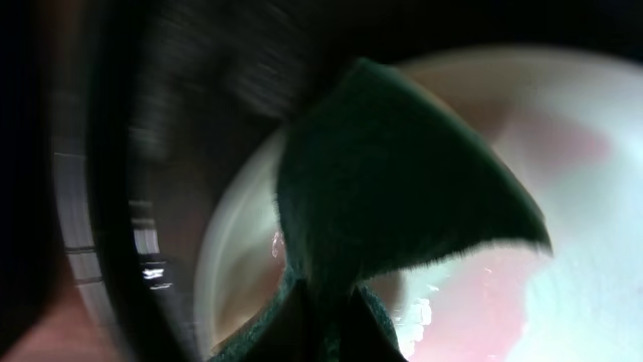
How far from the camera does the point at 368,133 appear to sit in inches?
3.86

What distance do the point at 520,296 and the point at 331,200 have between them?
0.078 m

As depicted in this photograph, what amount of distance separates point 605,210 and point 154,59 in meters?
0.166

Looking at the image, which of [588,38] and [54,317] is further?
[54,317]

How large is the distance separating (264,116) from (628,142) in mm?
120

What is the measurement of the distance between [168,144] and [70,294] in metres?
0.091

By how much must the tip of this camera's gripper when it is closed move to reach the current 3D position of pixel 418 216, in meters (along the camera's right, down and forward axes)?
(0.030, -0.023, 0.006)

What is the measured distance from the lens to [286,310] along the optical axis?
0.073 meters

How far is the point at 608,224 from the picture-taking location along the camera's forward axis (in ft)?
0.367

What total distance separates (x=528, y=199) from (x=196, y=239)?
12.4cm

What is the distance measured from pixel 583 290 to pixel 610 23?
3.58 inches

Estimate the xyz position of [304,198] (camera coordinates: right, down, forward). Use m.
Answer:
(-0.006, 0.005, 0.104)

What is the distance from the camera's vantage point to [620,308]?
0.393 ft

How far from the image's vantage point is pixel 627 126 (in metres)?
0.102

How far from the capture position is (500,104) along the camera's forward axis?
0.099 m

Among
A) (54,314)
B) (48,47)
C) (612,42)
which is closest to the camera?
(612,42)

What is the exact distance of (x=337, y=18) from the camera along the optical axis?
0.105m

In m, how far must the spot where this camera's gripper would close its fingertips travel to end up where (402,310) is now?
0.041

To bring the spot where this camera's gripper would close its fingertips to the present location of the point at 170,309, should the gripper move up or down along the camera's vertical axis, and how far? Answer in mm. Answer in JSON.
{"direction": "down", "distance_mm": 23}

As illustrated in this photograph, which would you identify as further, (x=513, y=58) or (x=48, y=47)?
(x=48, y=47)

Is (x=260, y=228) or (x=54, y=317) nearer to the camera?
(x=260, y=228)

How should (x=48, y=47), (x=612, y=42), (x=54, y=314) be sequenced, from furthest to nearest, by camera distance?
(x=54, y=314)
(x=48, y=47)
(x=612, y=42)

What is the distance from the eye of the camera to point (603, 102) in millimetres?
101

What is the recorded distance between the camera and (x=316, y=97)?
0.333ft

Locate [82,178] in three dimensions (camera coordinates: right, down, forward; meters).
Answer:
(-0.098, -0.001, 0.131)

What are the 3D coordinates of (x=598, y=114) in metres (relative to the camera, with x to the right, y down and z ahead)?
(0.087, -0.021, 0.102)

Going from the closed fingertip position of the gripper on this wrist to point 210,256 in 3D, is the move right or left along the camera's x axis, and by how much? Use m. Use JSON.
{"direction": "left", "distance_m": 0.045}
